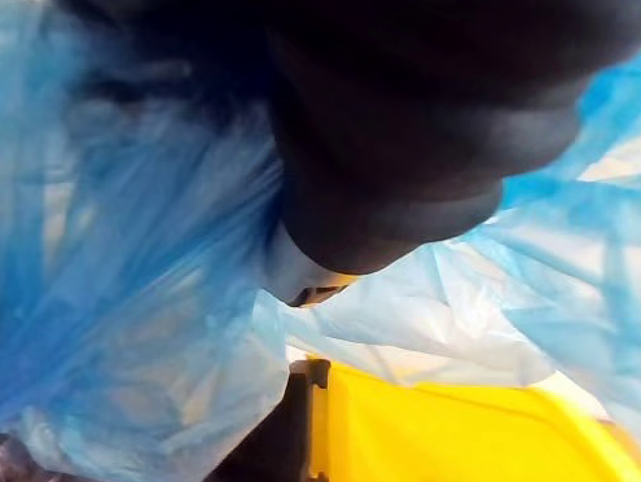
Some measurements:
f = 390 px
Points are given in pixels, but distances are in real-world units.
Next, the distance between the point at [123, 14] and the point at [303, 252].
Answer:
8.2 centimetres.
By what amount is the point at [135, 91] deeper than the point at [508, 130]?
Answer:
4.4 centimetres.
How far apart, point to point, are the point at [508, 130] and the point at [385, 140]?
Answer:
1.8 centimetres.
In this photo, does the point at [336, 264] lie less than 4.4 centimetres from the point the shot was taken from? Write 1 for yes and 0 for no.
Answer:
0
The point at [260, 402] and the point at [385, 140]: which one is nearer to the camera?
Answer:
The point at [385, 140].
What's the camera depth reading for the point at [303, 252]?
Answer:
8.0 centimetres.
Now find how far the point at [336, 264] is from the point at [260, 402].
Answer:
10.2 centimetres.
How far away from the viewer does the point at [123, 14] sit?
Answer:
9.9 centimetres.
